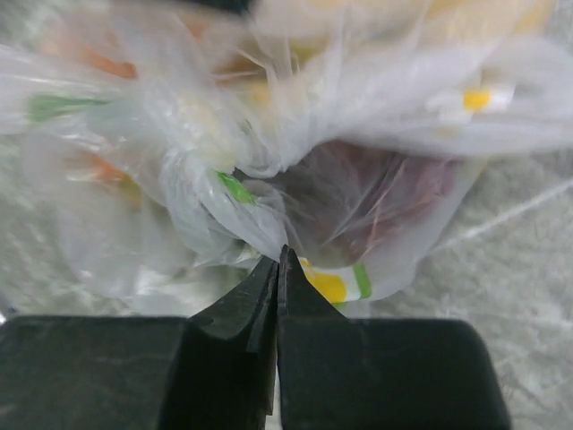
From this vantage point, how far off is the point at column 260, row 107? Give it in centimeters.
Approx. 11.7 centimeters
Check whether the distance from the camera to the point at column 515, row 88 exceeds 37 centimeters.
No
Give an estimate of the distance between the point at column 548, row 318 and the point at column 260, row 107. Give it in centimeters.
Approx. 20.5 centimeters
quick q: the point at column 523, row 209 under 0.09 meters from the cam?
No
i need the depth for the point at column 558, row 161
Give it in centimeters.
Approx. 21.0 centimeters
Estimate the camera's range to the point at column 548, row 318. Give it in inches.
Approx. 8.0 inches
